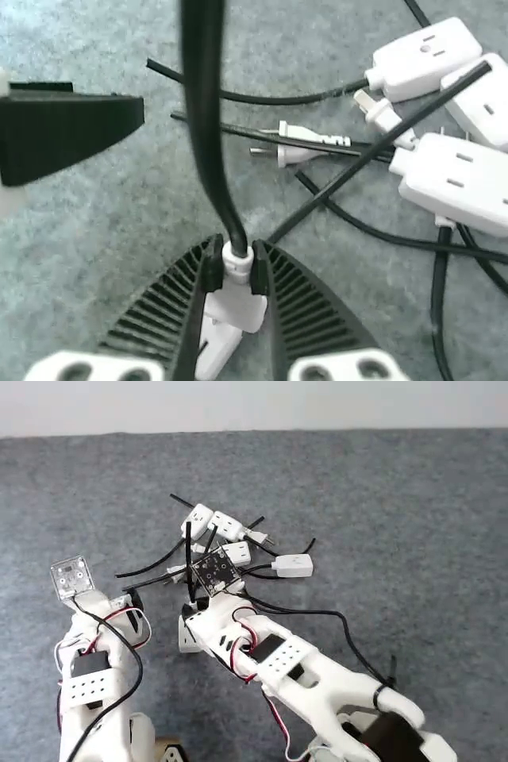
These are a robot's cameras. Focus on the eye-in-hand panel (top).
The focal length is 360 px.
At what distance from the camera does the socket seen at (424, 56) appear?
19.3 cm

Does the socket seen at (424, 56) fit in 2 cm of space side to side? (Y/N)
N

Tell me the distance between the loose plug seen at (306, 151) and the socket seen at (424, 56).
8.2 cm

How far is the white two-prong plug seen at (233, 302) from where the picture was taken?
12.7 cm

